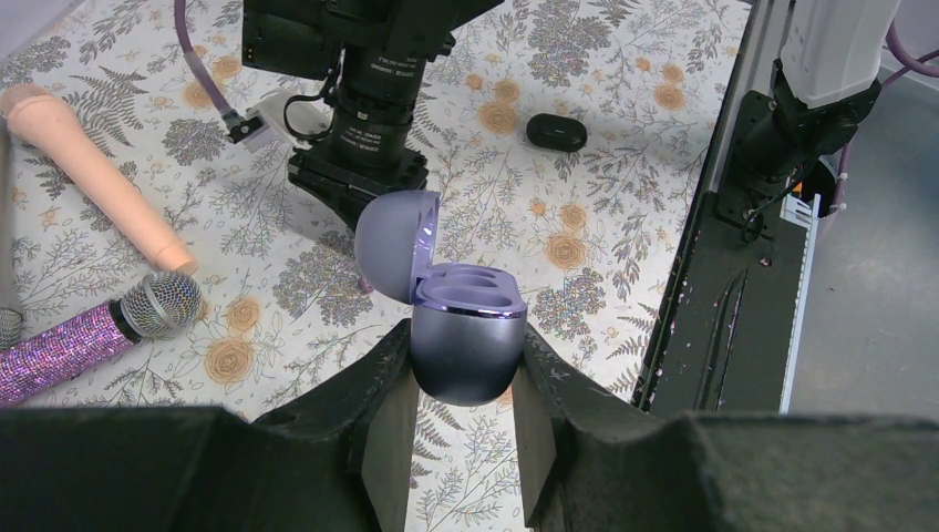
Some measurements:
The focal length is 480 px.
- If we only count the gripper's forward direction, how far is the microphone at column 157, row 307 from the fingertips? Measure in inches. Round it.
- 5 in
- Hey, is the lavender charging case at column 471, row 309 within 3 in of your fingertips right now? Yes or no?
- yes
- How far is the microphone at column 157, row 307 laterally from where the fingertips are? Measure in inches. Round it.
- left: 10 in
